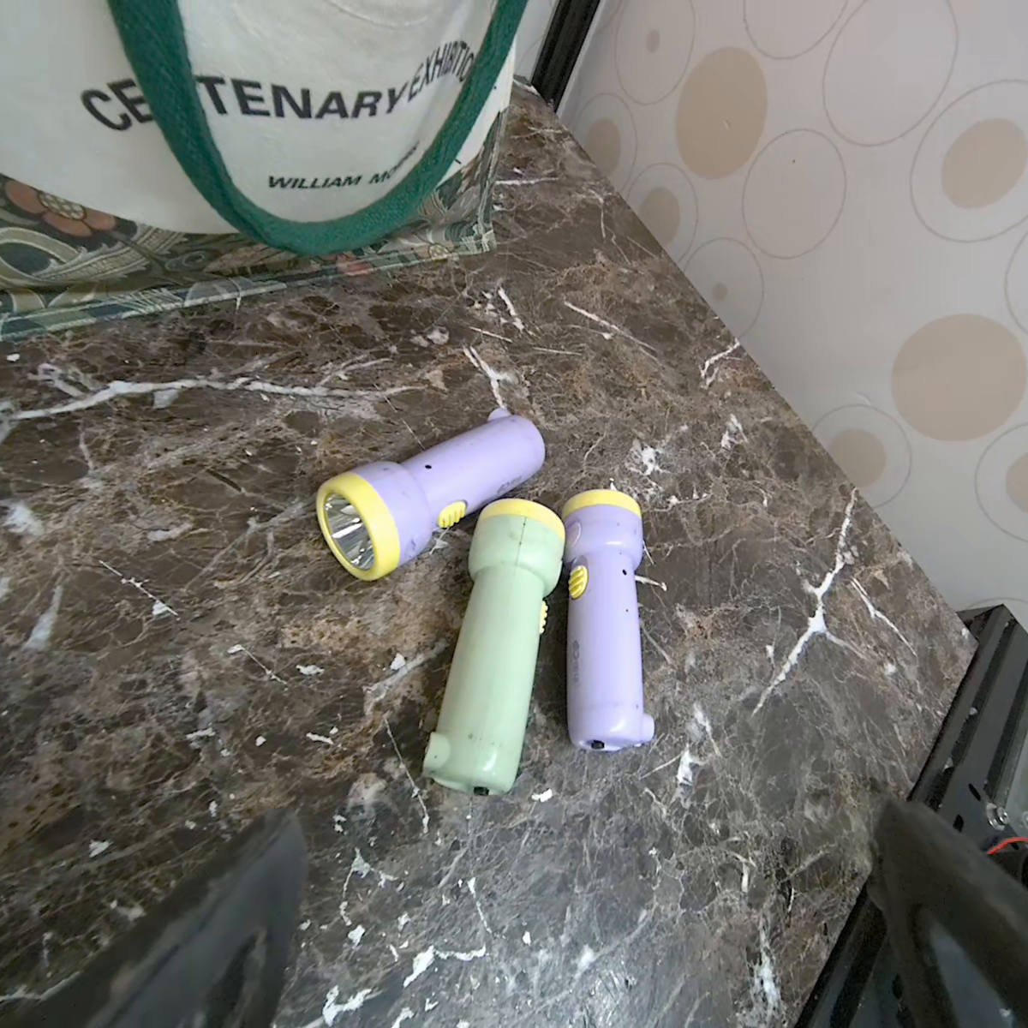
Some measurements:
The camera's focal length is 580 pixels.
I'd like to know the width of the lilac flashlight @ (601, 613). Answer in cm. 3.5 centimetres
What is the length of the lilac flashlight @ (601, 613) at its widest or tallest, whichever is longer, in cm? 12.2 centimetres
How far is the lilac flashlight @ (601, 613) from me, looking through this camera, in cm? 28.2 centimetres
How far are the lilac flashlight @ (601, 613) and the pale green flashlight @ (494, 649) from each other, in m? 0.059 metres
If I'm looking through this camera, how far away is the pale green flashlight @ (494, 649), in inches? 9.7 inches
